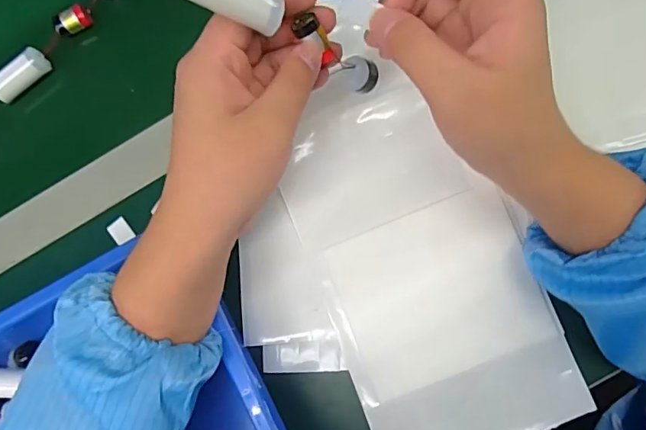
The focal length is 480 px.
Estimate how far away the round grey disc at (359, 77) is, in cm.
30.6
